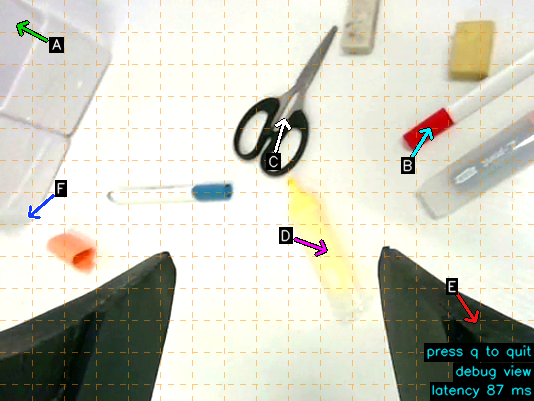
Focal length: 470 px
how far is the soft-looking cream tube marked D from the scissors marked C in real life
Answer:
About 9.9 centimetres.
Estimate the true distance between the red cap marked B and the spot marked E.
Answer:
Somewhere around 20.9 centimetres.
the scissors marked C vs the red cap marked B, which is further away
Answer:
The scissors is deeper.
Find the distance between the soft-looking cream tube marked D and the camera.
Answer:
Looks like 29.2 centimetres.
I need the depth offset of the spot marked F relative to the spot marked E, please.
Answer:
Around 36.8 centimetres deeper.
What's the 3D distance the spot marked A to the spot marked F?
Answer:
That's roughly 17.2 centimetres.
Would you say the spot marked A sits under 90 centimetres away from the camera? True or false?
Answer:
True.
